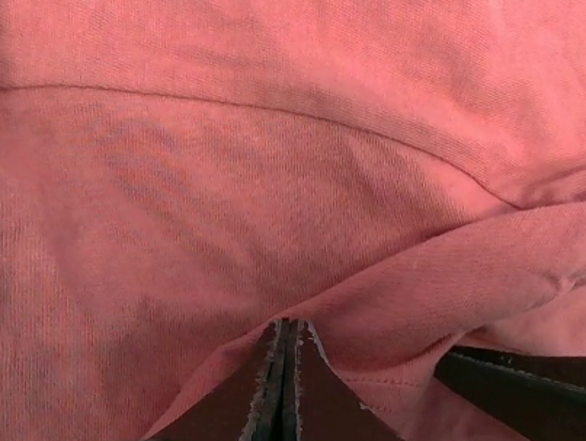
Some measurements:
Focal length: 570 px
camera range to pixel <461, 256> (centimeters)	15.3
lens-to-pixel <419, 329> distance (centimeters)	15.1
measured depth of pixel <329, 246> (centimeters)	15.2
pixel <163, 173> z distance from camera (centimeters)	13.8
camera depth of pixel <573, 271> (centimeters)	15.3
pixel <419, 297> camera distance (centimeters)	15.0
